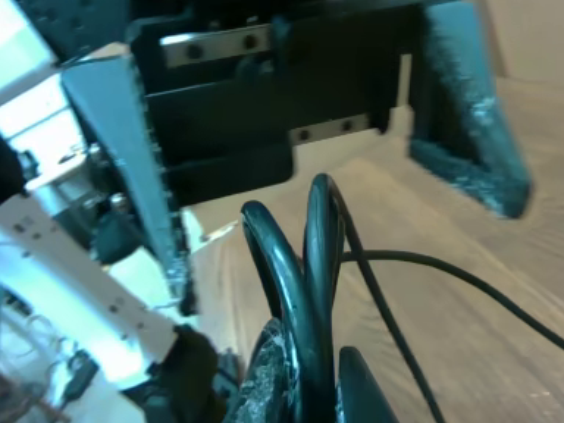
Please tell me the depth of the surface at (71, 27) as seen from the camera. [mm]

250 mm.

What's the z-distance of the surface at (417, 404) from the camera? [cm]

48.0 cm.

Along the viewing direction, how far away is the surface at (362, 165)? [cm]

99.5 cm.

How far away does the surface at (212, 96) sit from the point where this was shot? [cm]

18.0 cm.

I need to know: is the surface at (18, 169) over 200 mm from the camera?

Yes.

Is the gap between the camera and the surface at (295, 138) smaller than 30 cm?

Yes.

